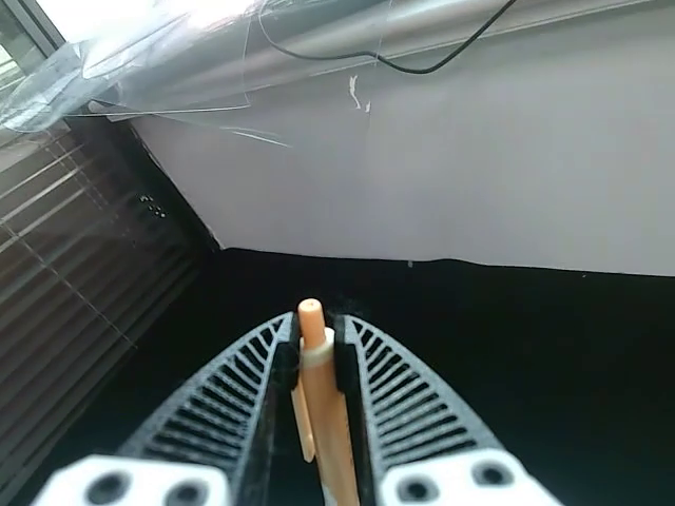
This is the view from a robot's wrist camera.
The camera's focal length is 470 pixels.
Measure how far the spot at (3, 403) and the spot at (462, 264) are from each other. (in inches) 21.3 inches
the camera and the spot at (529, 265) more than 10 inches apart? yes
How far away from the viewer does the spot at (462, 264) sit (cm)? 51.0 centimeters
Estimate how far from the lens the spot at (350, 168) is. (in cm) 46.9 centimeters
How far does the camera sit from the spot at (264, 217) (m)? 0.623 meters
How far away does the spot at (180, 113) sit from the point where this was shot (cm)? 43.0 centimeters
